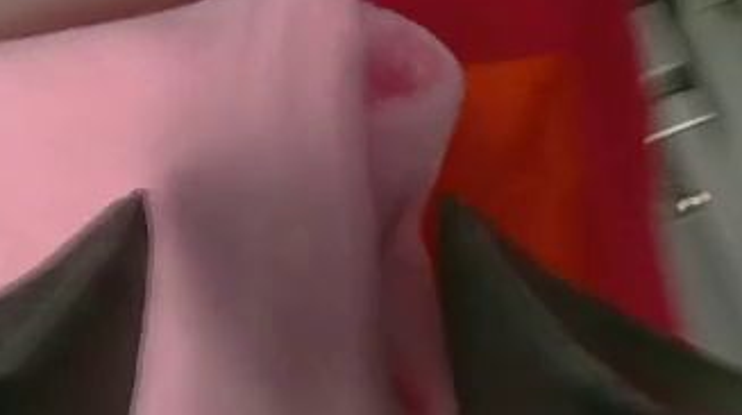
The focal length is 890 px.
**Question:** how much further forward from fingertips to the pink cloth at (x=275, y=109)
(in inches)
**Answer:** 0.8 in

